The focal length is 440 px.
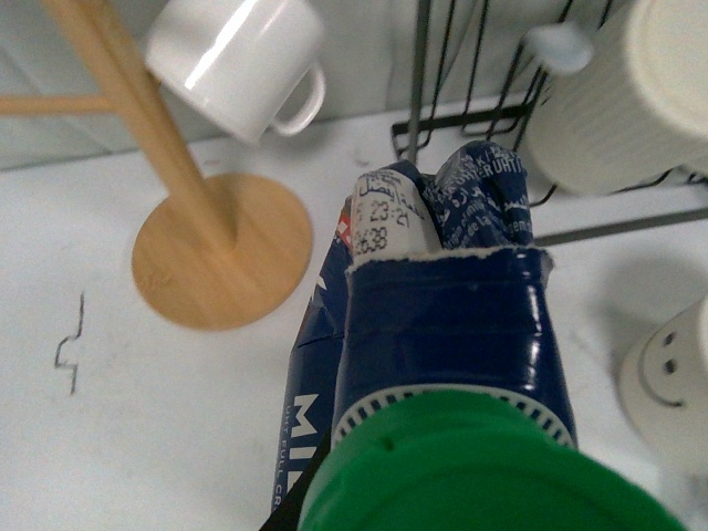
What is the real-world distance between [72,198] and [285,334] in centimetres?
21.8

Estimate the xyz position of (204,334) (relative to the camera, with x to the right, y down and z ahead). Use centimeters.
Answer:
(-9.9, 4.1, 29.2)

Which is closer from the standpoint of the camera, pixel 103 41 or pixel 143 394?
pixel 103 41

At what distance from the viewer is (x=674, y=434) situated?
0.221 metres

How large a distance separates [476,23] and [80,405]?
0.345 m

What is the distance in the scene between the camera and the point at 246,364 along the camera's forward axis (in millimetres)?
282

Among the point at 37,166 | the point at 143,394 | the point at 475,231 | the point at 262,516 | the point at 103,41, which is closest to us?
the point at 475,231

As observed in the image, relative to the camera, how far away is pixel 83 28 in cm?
16.0

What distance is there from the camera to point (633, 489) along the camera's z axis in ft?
0.155

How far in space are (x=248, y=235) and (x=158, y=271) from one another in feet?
0.216

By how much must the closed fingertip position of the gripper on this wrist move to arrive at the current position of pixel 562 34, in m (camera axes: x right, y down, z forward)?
(0.073, -0.115, 0.070)

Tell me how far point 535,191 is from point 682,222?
106 millimetres

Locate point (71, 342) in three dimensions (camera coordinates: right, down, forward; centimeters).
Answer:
(-19.1, 4.7, 29.5)

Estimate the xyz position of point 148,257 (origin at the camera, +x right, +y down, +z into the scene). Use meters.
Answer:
(-0.144, -0.011, 0.309)

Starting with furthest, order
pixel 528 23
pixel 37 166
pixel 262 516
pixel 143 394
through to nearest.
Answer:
pixel 37 166, pixel 528 23, pixel 143 394, pixel 262 516

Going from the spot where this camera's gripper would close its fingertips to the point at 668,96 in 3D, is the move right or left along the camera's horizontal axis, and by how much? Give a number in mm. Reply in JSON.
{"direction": "right", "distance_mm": 112}

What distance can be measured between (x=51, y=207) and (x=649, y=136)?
0.402 metres

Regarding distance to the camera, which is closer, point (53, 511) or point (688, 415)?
point (688, 415)

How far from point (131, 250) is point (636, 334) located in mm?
354

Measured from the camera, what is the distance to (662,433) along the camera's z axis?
0.230 meters

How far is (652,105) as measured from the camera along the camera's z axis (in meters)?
0.170

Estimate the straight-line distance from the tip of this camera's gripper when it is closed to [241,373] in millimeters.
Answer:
199

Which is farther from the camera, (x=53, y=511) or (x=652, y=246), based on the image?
(x=652, y=246)

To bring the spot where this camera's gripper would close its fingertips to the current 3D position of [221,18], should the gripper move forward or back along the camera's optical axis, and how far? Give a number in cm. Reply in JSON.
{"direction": "forward", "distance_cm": 8.7}

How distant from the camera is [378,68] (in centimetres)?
32.3

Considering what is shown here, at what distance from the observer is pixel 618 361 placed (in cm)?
27.2

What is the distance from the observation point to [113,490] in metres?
0.251
